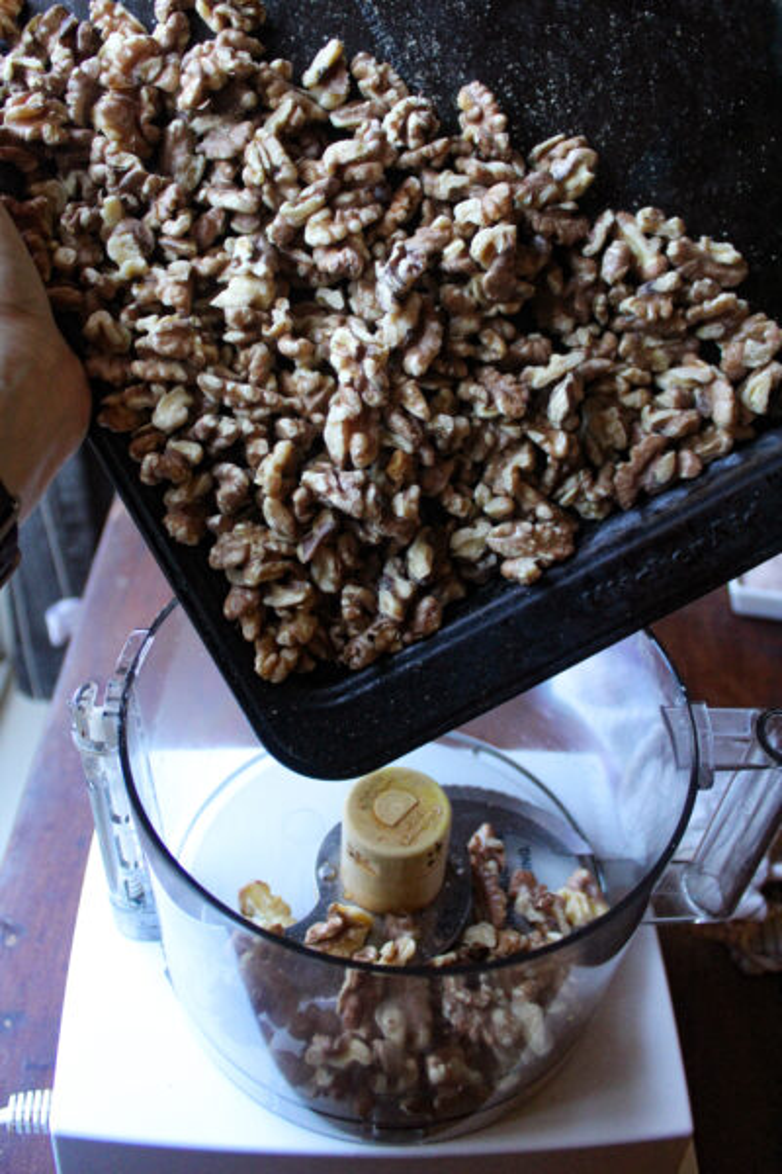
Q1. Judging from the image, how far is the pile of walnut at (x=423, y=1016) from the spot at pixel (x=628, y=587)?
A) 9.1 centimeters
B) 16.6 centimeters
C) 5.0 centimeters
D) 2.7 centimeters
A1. B)

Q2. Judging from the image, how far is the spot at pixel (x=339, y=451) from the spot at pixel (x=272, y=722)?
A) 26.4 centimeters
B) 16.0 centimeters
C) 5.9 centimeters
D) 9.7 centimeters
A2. D)

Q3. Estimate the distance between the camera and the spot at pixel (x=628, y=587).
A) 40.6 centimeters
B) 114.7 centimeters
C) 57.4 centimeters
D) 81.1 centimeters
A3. C)

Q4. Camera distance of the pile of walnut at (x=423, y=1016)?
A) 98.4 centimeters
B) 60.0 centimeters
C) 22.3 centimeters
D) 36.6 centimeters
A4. B)

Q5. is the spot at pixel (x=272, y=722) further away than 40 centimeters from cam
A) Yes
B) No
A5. A)

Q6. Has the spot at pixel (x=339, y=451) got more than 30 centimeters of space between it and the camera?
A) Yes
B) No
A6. A)

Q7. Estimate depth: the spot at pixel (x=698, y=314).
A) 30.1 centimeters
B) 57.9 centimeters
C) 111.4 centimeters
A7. B)

